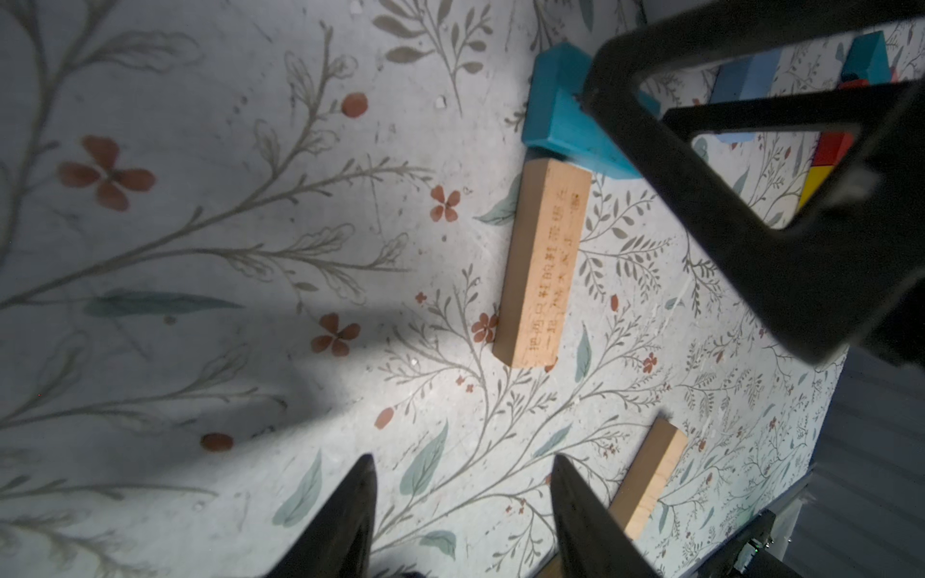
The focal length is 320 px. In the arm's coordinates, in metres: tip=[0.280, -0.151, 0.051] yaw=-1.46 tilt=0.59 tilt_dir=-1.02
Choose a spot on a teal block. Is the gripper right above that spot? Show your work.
Teal block: at (560, 129)
Spot straight below the gripper: (416, 411)
Error right in the picture ≈ 0.048 m
Error up in the picture ≈ 0.095 m
Picture right, in the arm's axes = (cos(yaw), sin(yaw)) = (cos(-1.46), sin(-1.46)) = (0.111, -0.994)
Picture up, in the arm's axes = (-sin(yaw), cos(yaw)) = (0.994, 0.111)
Move = error right × picture right + error up × picture up = 0.048 × (0.111, -0.994) + 0.095 × (0.994, 0.111) = (0.100, -0.037) m
Goal = tip + move = (0.280, -0.151) + (0.100, -0.037) = (0.380, -0.188) m
Length of the move = √(0.100² + (-0.037)²) = 0.107 m
Lined up (within 0.02 m)? 0.107 ≥ 0.02, so no
